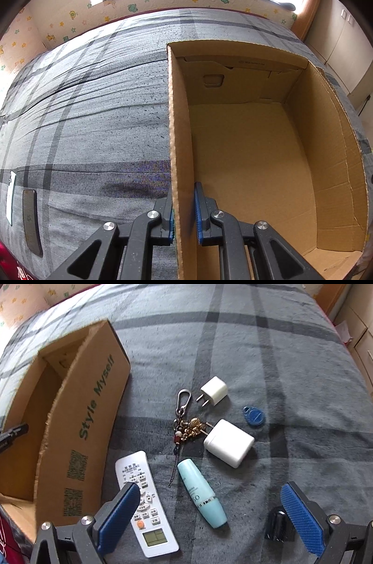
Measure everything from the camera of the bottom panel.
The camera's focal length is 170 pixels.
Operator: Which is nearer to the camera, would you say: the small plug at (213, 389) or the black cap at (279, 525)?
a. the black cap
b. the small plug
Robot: a
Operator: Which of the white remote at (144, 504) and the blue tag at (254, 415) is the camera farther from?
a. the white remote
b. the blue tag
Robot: b
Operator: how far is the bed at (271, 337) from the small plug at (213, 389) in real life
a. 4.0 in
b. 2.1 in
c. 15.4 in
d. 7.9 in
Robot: d
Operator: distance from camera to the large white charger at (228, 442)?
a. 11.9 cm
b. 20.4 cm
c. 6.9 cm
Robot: b
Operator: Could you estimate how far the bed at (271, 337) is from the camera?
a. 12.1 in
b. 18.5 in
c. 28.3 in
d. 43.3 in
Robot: a
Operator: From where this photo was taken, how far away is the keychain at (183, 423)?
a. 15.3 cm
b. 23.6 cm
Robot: b
